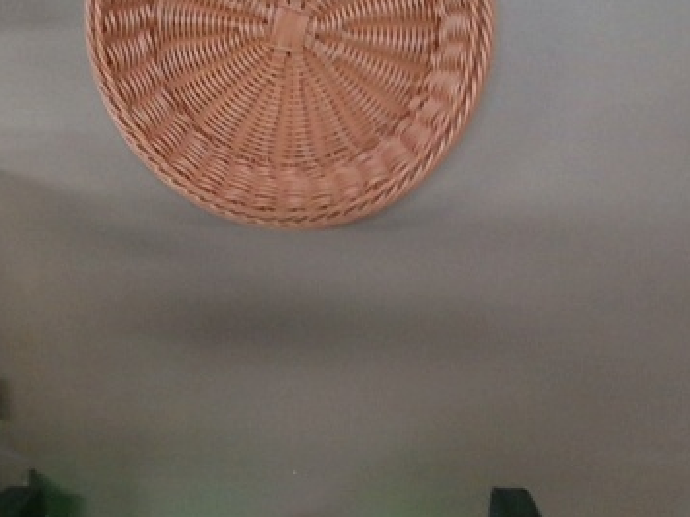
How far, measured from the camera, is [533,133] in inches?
23.84

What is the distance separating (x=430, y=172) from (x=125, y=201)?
0.861 feet

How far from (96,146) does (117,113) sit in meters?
0.075

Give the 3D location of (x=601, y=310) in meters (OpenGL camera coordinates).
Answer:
(0.219, -0.044, -0.649)

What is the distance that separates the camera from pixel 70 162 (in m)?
0.629

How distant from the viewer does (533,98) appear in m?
0.597

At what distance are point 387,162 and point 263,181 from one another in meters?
0.100

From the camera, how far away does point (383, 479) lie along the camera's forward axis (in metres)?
0.710

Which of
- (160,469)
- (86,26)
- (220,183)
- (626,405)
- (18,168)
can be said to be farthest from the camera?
(160,469)

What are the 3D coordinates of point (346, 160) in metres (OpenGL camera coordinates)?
(0.001, 0.078, -0.597)

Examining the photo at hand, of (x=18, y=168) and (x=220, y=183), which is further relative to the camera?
(x=18, y=168)

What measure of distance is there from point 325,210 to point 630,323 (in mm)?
286

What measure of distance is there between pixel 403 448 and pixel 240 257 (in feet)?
0.766

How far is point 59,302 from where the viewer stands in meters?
0.670

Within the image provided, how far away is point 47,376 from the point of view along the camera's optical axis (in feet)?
2.277

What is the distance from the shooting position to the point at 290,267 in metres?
0.649

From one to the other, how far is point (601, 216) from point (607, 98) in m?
0.096

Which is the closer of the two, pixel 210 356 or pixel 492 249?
pixel 492 249

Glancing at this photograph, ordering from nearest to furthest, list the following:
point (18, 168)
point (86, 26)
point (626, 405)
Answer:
point (86, 26), point (18, 168), point (626, 405)

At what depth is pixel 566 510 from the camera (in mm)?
712

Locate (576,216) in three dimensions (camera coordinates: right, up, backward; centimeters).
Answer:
(19.0, 3.5, -62.5)

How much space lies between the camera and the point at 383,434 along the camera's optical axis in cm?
69.5

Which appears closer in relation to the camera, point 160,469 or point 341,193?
point 341,193
